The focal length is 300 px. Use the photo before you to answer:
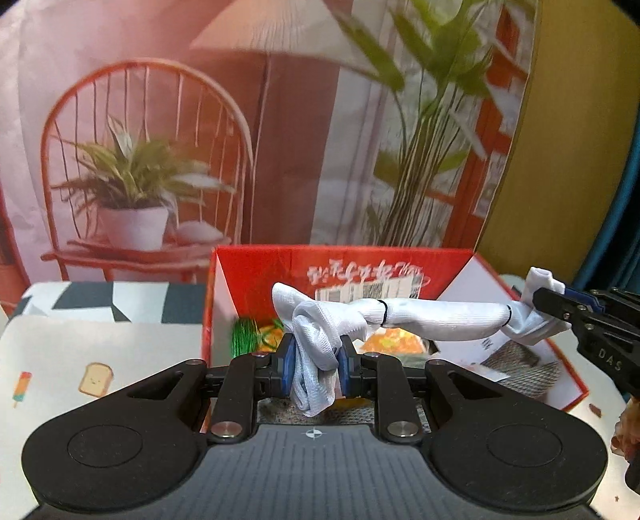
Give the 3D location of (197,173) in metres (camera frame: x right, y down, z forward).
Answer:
(-0.187, -0.156, 0.437)

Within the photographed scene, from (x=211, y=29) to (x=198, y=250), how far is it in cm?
38.3

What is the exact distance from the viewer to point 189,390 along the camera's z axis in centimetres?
7.6

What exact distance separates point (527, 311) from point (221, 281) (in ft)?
0.899

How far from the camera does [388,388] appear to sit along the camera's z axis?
8.0 centimetres

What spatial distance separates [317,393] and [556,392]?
0.230 meters

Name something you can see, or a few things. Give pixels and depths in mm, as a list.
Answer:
- printed tablecloth (80, 360): 264 mm
- open red box (256, 272): 287 mm

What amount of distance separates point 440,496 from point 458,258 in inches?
13.39

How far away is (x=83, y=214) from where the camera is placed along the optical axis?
420 mm

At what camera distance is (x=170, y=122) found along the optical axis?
1.235 feet

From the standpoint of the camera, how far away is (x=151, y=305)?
363mm

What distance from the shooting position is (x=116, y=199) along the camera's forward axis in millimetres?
424

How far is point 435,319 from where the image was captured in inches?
7.32

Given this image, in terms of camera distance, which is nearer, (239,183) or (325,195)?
(239,183)

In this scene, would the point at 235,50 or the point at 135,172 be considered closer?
the point at 235,50

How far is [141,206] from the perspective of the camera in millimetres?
444

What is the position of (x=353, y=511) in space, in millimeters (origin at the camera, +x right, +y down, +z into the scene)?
(6, 40, 38)
